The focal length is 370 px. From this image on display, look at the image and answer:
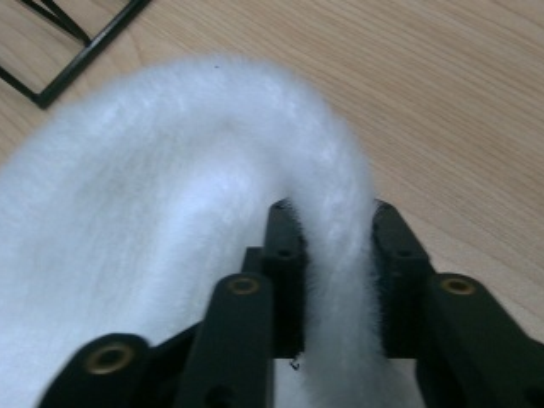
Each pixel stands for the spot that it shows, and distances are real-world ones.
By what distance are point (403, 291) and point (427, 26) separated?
11.8 centimetres

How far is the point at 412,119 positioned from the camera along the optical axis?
133mm

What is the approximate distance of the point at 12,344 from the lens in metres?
0.11

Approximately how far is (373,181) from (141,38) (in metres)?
0.12

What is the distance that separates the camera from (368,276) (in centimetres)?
8.3

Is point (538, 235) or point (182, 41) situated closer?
point (538, 235)

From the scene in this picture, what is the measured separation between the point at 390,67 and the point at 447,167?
0.05 metres

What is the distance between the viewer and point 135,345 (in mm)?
60

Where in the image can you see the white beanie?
(194, 196)

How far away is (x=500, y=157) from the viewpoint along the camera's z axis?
0.12 meters

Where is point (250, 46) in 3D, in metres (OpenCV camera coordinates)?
(-0.009, -0.066, 0.155)

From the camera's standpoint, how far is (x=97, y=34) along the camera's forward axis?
0.547ft

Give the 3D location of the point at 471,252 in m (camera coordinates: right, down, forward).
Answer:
(0.065, 0.016, 0.116)

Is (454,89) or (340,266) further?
(454,89)

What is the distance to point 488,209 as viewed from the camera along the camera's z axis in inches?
4.67

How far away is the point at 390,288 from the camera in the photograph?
2.93 inches

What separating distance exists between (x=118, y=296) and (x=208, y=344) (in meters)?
0.07

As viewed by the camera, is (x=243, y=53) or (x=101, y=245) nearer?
(x=101, y=245)
